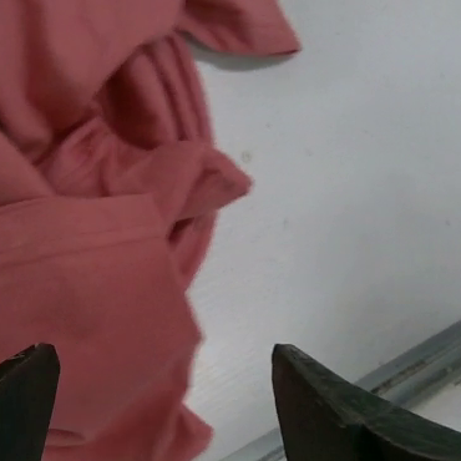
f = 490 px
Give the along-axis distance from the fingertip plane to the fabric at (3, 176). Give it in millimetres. 71
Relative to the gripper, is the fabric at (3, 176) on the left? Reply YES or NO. YES
